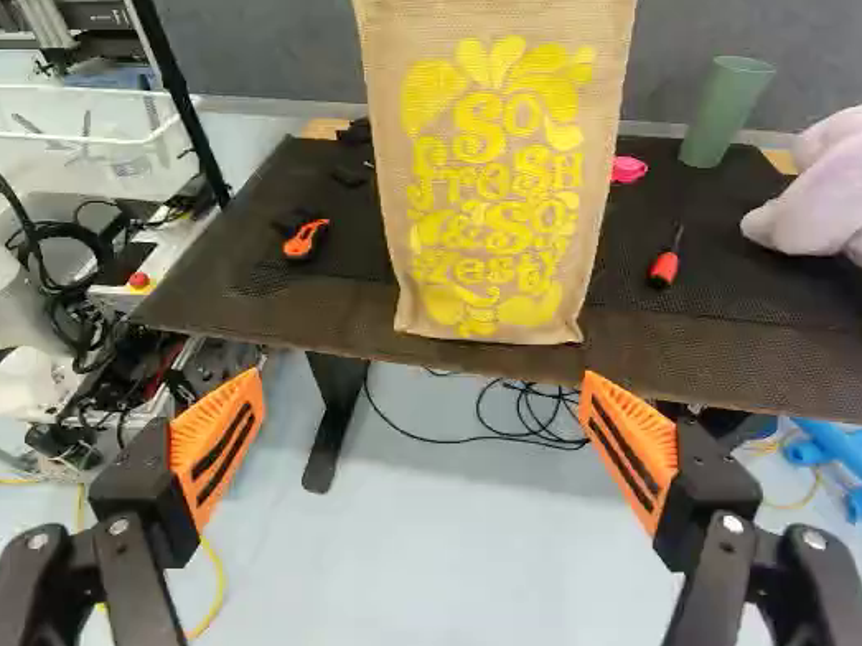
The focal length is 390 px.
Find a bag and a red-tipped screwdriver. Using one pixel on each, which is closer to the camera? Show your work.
Bag: at (498, 201), depth ≈ 35.1 cm
Red-tipped screwdriver: at (668, 261), depth ≈ 51.8 cm
Comparison: 35.1 < 51.8
Answer: bag
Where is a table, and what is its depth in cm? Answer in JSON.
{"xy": [267, 261], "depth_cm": 56.8}
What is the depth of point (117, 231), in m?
0.85
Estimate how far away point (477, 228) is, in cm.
36.3
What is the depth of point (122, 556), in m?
0.10
